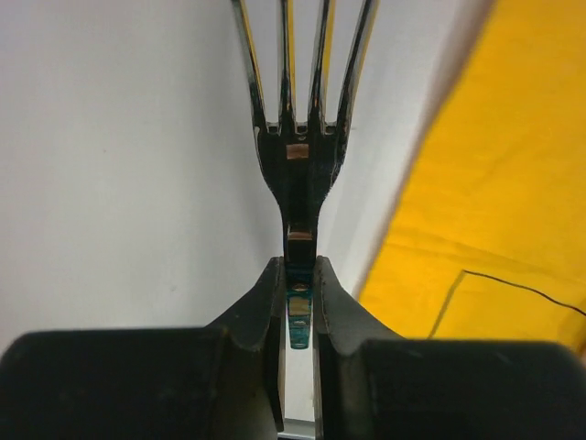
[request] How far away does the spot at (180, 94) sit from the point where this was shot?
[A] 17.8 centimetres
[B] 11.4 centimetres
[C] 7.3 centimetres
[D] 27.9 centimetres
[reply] [A]
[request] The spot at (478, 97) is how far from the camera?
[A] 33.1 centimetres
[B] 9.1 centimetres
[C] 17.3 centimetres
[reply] [C]
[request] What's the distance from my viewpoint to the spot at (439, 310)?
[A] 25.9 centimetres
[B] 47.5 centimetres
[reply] [A]
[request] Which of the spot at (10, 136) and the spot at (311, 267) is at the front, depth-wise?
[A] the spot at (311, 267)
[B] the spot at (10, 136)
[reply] [A]
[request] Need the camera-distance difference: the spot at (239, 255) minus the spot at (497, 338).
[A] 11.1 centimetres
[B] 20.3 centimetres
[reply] [B]
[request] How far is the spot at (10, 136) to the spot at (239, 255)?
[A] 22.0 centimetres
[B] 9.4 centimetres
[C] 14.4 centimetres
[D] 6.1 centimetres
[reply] [C]
